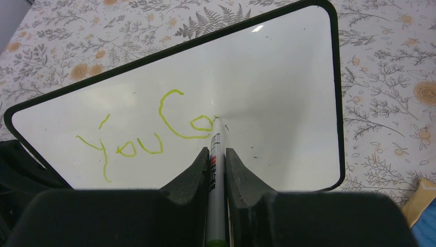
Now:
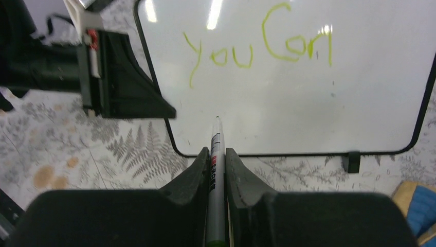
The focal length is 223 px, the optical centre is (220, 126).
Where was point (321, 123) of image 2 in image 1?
hidden
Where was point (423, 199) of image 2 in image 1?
hidden
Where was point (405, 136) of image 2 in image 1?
[333, 175]
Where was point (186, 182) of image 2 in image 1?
on the gripper
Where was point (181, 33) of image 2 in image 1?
[75, 137]
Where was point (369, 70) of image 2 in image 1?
[282, 130]
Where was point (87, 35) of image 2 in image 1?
moved
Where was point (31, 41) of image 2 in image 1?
moved
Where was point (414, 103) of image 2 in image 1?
[332, 147]
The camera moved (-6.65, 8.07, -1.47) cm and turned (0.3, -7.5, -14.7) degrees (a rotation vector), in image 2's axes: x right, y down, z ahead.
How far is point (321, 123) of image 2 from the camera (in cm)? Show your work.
In image 1: hidden, so can't triangulate
Estimated depth ≈ 26.2 cm
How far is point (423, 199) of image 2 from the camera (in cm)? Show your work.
In image 1: hidden, so can't triangulate
Estimated depth ≈ 24.7 cm
